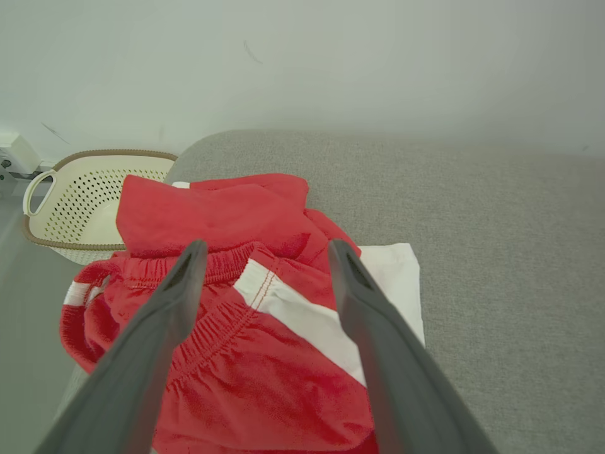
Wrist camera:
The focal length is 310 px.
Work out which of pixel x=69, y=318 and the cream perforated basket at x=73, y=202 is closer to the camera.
It looks like pixel x=69, y=318 is nearer.
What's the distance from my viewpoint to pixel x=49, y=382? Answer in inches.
19.6 in.
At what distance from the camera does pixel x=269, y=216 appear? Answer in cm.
I'd estimate 18.9 cm.
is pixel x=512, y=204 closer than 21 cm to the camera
No
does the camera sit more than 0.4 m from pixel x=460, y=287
No
